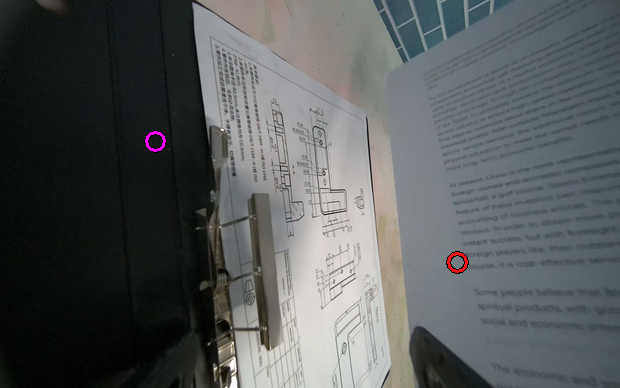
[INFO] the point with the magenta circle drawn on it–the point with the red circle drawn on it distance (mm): 189
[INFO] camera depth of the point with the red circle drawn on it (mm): 148
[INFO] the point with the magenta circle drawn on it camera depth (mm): 92
